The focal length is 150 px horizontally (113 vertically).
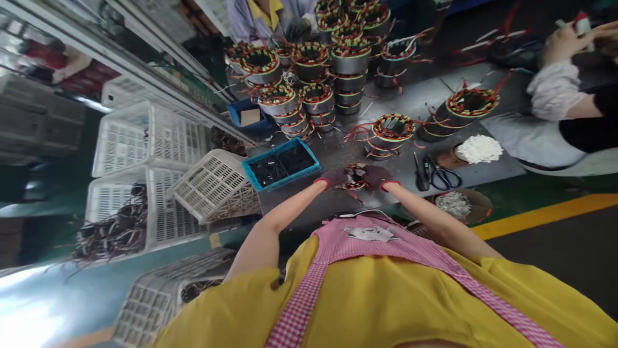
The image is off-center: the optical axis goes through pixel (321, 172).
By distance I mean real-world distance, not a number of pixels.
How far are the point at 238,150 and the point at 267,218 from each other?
107.0cm

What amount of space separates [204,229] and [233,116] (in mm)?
1019

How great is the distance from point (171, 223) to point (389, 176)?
1241 mm

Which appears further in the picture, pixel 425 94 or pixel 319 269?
pixel 425 94

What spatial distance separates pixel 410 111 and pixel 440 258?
28.43 inches

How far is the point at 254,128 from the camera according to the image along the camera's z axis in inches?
25.38

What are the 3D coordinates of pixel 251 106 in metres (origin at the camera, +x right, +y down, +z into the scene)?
(-0.325, -0.410, 0.706)

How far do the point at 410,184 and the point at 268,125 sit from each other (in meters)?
0.67

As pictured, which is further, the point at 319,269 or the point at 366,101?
the point at 366,101

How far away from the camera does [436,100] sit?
2.089 feet

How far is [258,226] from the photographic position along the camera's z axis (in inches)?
12.64

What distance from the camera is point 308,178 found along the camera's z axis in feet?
2.21

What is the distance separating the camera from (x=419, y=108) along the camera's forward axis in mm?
656

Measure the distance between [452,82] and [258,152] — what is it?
37.32 inches

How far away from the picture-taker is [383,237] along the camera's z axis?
317 millimetres

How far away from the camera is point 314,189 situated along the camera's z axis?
1.366 ft

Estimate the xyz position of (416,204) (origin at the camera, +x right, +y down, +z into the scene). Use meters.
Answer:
(0.231, 0.102, 0.365)

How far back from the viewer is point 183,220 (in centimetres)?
96.4

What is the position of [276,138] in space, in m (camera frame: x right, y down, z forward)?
(-0.211, -0.216, 0.725)

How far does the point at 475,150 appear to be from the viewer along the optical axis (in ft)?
1.44
